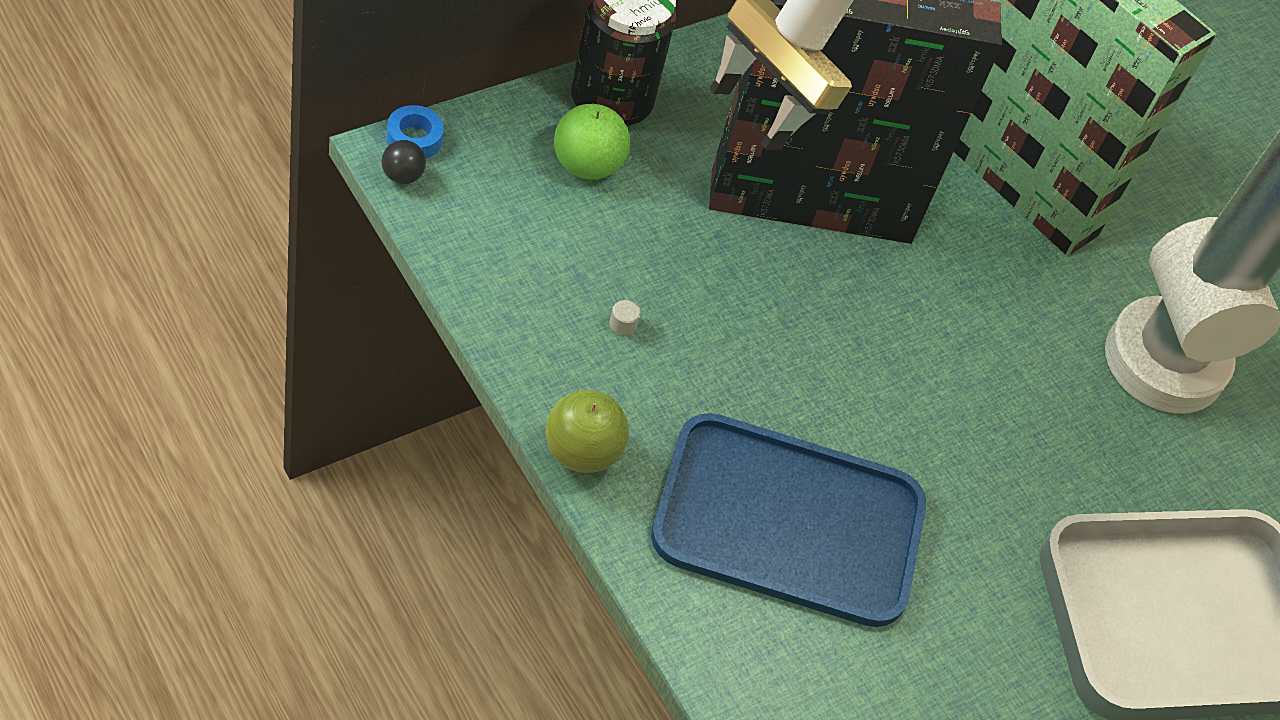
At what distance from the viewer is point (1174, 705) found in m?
1.608

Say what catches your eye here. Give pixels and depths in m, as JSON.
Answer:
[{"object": "tray", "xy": [790, 520], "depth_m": 1.680}, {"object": "box", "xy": [1079, 105], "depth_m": 1.808}]

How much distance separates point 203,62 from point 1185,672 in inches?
70.52

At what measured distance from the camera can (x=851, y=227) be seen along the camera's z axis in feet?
6.172

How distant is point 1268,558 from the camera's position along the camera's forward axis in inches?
68.62

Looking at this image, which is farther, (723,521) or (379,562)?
(379,562)

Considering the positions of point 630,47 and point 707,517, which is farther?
point 630,47

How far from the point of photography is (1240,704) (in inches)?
63.90

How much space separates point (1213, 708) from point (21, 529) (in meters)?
1.462

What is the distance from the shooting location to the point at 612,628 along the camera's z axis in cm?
240.2

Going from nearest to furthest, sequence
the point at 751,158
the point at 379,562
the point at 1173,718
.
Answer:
the point at 1173,718 → the point at 751,158 → the point at 379,562

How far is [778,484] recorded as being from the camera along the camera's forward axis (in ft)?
5.576

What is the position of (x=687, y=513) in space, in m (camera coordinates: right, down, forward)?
(0.042, 0.136, 1.666)

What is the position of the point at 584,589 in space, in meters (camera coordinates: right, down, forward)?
(-0.072, 0.297, 2.428)

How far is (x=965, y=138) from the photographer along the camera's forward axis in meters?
1.955

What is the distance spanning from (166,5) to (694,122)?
1.264 meters

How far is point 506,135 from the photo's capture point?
1.889 meters

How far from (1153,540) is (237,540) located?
3.884 feet
